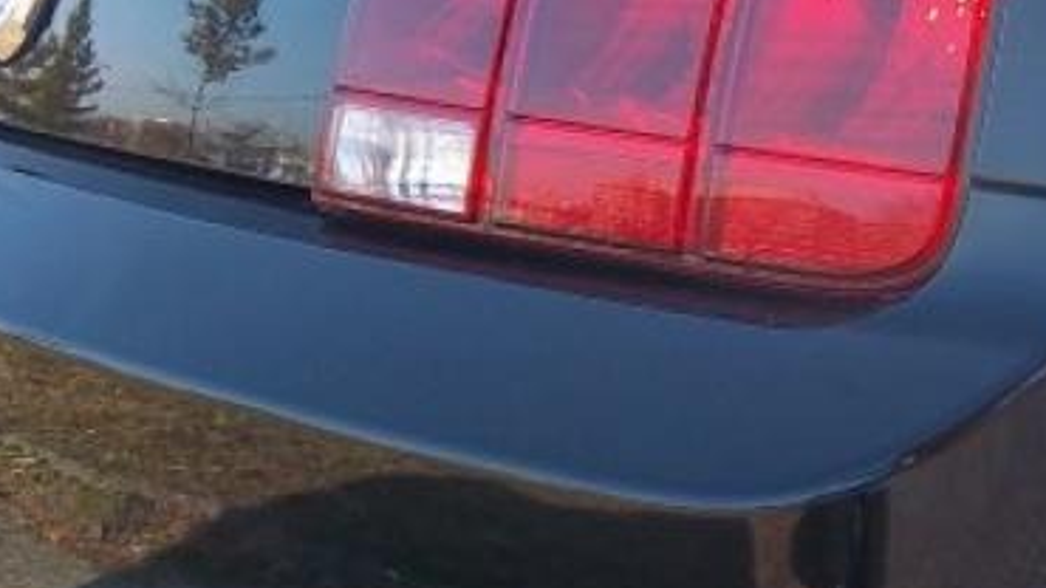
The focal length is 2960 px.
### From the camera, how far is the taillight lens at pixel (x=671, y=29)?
Seen from the camera, the taillight lens at pixel (x=671, y=29) lies at a depth of 1.63 m.

